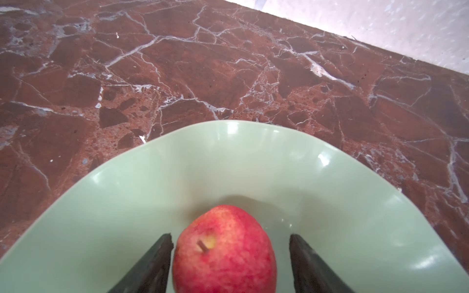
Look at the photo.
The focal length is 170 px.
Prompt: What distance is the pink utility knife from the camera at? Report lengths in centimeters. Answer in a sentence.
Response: I'd need a view that shows the pink utility knife, and this one doesn't.

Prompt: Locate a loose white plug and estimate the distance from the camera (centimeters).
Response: I'd need a view that shows the loose white plug, and this one doesn't.

